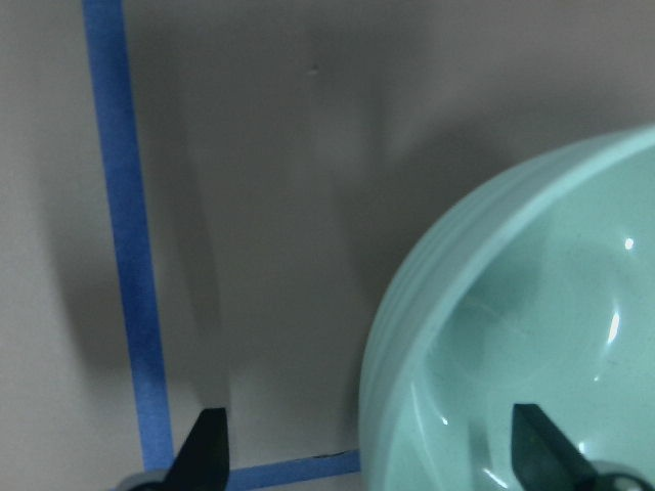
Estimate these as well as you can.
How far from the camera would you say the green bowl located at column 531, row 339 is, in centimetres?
About 17.9 cm
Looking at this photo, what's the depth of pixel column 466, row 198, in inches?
About 6.3 in
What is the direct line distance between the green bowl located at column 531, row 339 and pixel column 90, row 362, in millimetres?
About 155 mm
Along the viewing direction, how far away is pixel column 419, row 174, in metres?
About 0.155 m
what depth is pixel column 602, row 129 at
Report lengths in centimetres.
About 16.7 cm
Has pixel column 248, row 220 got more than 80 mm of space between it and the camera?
Yes
